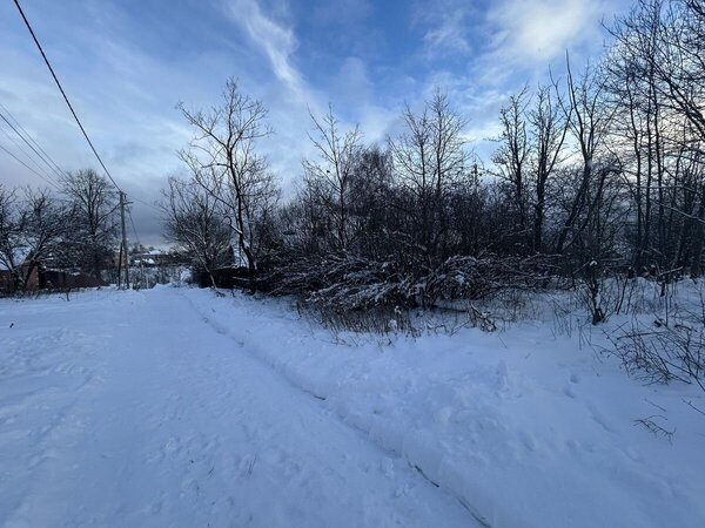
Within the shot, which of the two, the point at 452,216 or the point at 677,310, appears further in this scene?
the point at 452,216

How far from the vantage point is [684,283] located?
1008 centimetres

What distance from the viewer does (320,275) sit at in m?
13.5

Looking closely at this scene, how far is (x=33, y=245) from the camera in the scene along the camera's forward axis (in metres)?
26.5

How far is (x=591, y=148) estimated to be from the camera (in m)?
11.5

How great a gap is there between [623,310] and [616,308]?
28 cm

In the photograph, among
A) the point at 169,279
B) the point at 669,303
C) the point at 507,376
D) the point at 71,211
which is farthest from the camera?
the point at 169,279

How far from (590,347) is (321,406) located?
4070 mm

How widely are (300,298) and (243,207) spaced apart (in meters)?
9.75

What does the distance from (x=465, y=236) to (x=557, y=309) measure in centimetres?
327

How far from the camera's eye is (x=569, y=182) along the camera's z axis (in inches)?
707

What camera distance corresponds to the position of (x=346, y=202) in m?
17.1

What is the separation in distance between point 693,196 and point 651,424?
1207 cm

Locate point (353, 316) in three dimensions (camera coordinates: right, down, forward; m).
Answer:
(0.01, 1.43, 10.01)

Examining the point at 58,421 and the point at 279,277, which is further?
the point at 279,277

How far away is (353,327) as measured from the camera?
864cm

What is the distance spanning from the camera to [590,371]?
4706 millimetres

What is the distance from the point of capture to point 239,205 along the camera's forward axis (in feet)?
71.1

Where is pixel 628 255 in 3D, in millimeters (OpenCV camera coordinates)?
(7478, -243, 10015)

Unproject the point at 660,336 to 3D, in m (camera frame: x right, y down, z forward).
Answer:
(4.49, 1.05, 5.38)

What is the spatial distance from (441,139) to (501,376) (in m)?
16.9

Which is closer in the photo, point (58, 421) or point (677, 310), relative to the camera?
point (58, 421)

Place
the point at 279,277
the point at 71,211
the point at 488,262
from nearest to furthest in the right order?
the point at 488,262
the point at 279,277
the point at 71,211
